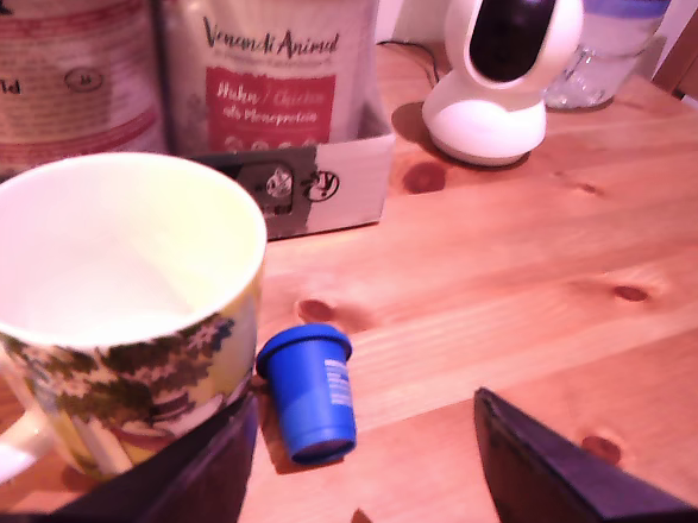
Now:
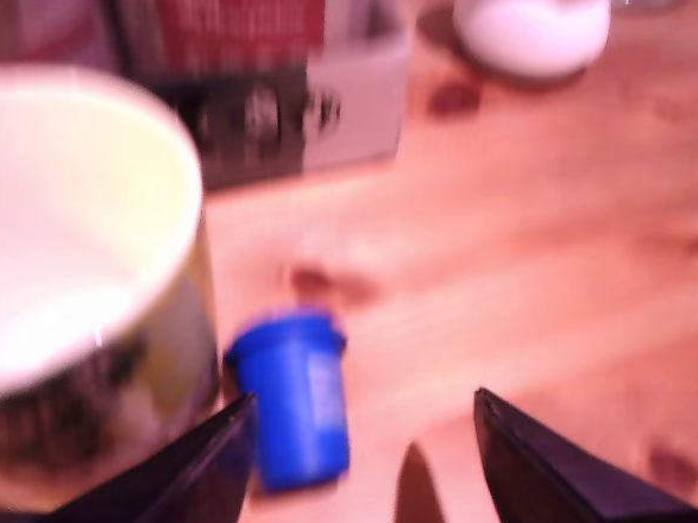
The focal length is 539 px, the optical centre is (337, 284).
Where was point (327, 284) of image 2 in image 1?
[330, 313]
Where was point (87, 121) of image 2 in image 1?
[173, 183]
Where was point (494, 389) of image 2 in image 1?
[462, 392]
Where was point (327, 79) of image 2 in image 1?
[331, 158]
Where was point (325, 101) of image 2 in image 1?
[328, 177]
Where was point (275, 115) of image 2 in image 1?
[289, 188]
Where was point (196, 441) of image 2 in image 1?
on the gripper
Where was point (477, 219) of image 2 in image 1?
[446, 267]
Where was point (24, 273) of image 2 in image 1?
[104, 296]
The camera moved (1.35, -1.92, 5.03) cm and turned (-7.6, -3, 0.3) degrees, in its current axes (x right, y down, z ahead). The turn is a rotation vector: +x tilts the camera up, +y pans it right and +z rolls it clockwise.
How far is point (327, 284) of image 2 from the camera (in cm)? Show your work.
Match in image 1: (330, 313)
Lens distortion: small
Without the rotation = (330, 313) rotated by (7.6, 3, -0.3) degrees = (358, 241)
Shift in y = 241 - 284 = -43 px
Pixels from centre = 241 - 284 = -43 px
Depth = (focal length * move down - pixels from centre * move ahead) / shift = (539 * (-1.92) - (-43) * 5.03) / (-43) = (-1034.88 - (-216.29)) / (-43) = -818.59 / (-43) = 19.0 cm
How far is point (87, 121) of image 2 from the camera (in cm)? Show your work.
Match in image 1: (173, 183)
Lens distortion: small
Without the rotation = (173, 183) rotated by (7.6, 3, -0.3) degrees = (198, 110)
Shift in x = 198 - 87 = 111 px
Pixels from centre = 198 - 337 = -139 px
Depth = (focal length * move right - pixels from centre * move ahead) / shift = (539 * 1.35 - (-139) * 5.03) / 111 = (727.65 - (-699.17)) / 111 = 1426.82 / 111 = 12.9 cm
